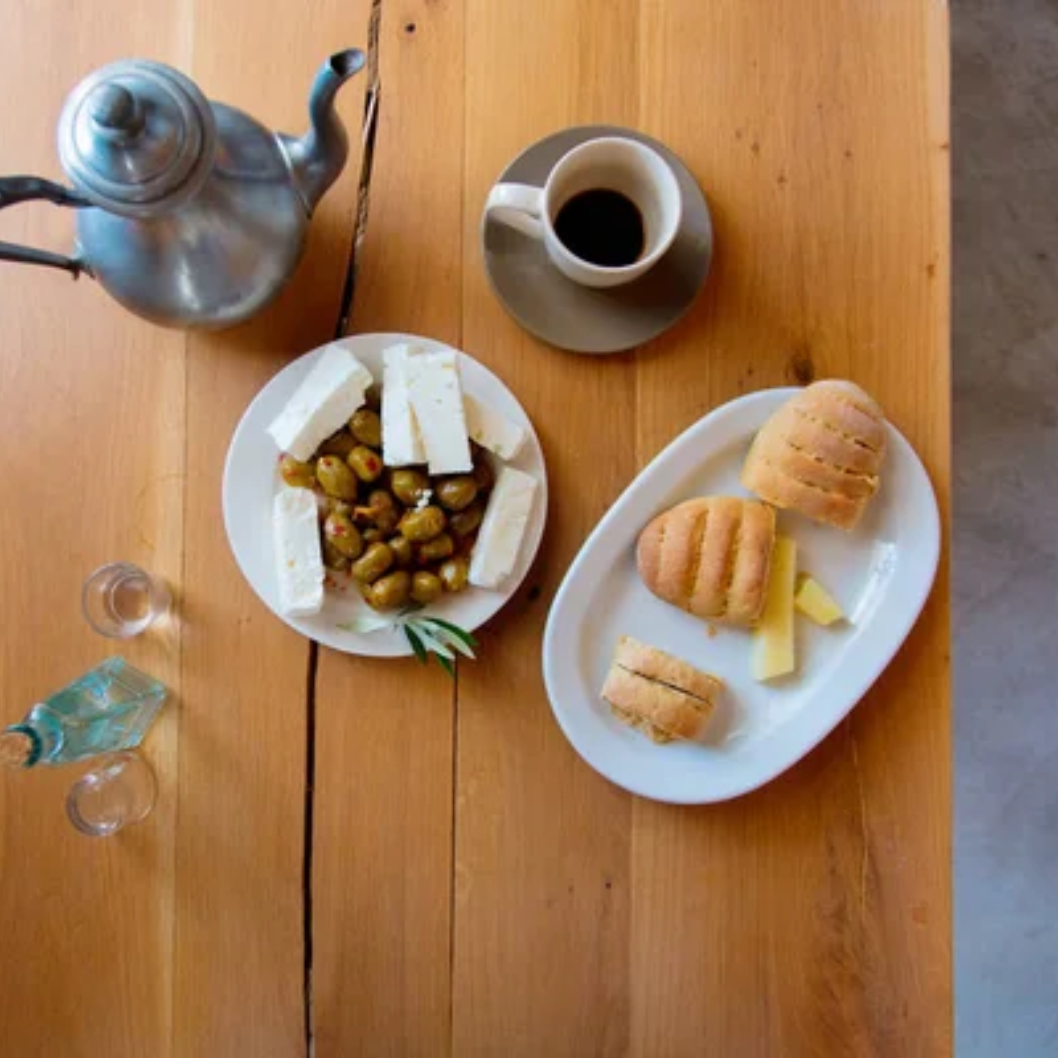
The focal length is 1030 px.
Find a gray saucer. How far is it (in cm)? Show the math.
Pixel: (583, 302)
Edge pixels: (482, 249), (704, 276)
Span in pixels = √((704 - 482)² + (276 - 249)²) = 224 px
True span ≈ 13.7 cm
Depth = focal length × true span / span in pixels = 1030 × 13.7 / 224 = 63.0 cm
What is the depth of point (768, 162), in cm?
63.6
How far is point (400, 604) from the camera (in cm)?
61.4
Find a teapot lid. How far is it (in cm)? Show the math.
Pixel: (136, 136)
Edge pixels: (56, 130), (215, 144)
Span in pixels = √((215 - 56)² + (144 - 130)²) = 160 px
True span ≈ 7.5 cm
Depth = focal length × true span / span in pixels = 1030 × 7.5 / 160 = 48.3 cm
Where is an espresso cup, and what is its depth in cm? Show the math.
Pixel: (599, 210)
Edge pixels: (488, 215), (678, 207)
Span in pixels = √((678 - 488)² + (215 - 207)²) = 190 px
True span ≈ 11.2 cm
Depth = focal length × true span / span in pixels = 1030 × 11.2 / 190 = 60.7 cm
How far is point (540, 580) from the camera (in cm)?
64.0
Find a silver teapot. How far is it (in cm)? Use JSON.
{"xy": [175, 191], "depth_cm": 49.5}
